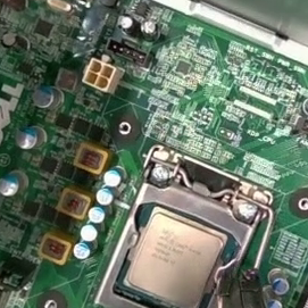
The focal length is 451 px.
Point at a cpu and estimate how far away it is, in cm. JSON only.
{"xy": [176, 253], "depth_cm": 16.9}
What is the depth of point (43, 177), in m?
0.17
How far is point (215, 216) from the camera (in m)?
0.17
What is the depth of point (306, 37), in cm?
16.9
